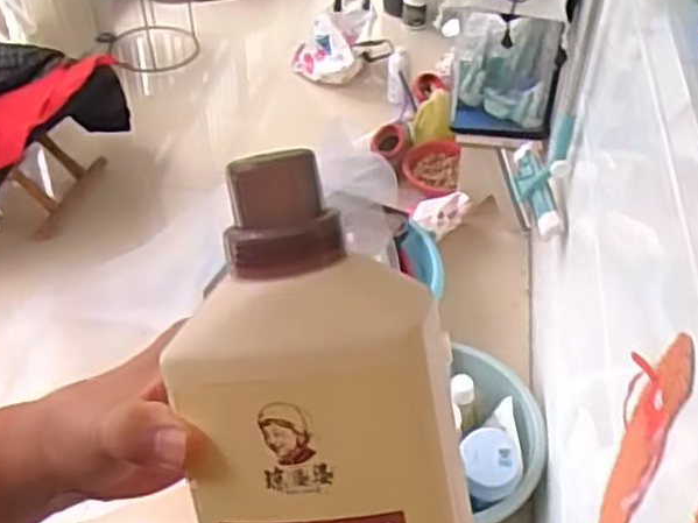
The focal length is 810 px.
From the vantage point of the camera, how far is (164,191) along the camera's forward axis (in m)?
2.097

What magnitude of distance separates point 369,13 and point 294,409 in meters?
2.216

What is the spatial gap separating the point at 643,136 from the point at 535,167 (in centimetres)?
38.8

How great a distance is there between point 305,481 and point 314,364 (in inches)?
1.67

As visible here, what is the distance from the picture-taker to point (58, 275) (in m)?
1.995

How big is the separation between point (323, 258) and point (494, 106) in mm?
1590

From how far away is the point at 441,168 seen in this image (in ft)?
6.738

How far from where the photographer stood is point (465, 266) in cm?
191.1

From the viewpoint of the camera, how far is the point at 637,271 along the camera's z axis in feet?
5.413

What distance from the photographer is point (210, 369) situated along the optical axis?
27.7cm

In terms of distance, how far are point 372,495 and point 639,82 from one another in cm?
151.8

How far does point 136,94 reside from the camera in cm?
263.7

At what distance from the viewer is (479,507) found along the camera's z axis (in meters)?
1.306

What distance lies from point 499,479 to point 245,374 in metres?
1.093

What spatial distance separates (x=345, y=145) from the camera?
1.919 meters

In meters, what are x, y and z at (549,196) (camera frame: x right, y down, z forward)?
(0.381, -0.124, 1.491)

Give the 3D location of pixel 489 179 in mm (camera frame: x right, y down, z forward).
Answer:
(349, -201, 1940)

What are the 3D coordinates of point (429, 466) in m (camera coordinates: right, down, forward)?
(0.028, 0.068, 0.273)
